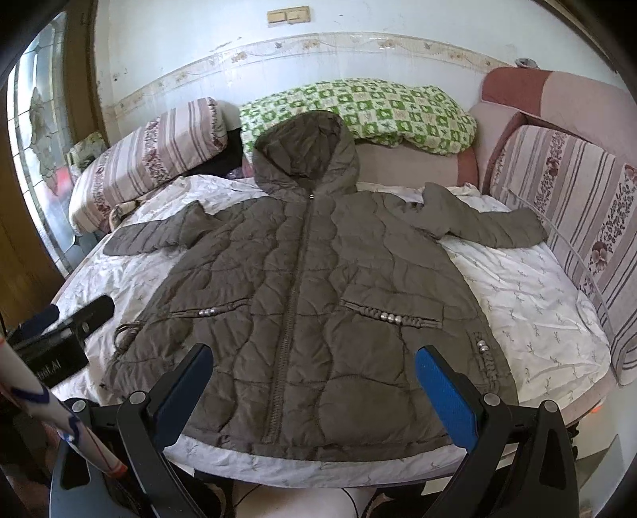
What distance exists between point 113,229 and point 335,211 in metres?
0.771

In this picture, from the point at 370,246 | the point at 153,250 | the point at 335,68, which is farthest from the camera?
the point at 335,68

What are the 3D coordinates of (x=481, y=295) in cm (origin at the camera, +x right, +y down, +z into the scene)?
(28.0, 3.3, 34.4)

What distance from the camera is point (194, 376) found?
88 mm

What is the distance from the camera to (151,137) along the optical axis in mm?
651

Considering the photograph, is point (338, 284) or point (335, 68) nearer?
point (338, 284)

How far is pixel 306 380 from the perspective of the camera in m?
0.240

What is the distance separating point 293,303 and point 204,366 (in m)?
0.235

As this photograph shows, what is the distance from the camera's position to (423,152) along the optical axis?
0.635 m

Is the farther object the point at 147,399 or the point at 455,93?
the point at 455,93

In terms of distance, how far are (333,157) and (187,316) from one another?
0.513 meters

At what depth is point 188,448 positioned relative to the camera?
20.3cm

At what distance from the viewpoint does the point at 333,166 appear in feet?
1.975

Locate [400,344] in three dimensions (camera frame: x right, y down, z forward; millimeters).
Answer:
(99, 80, 266)

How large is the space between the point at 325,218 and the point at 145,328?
410mm

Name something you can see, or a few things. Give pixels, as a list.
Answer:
- striped cushioned backrest (565, 199)

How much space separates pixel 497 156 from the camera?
1.886ft

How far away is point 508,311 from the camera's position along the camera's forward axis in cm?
30.6
